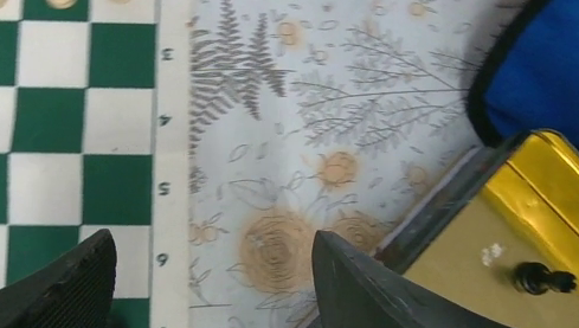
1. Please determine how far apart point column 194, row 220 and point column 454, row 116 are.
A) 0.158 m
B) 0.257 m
A
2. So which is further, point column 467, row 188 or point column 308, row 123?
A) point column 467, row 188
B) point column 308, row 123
B
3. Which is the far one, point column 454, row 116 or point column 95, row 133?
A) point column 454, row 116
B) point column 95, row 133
A
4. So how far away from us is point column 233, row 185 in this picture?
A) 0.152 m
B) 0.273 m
B
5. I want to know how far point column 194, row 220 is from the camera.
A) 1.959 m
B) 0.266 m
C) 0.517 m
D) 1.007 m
B
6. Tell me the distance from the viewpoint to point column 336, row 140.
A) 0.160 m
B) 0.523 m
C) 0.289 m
C
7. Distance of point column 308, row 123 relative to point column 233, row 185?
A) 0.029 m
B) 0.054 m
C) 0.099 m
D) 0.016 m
B
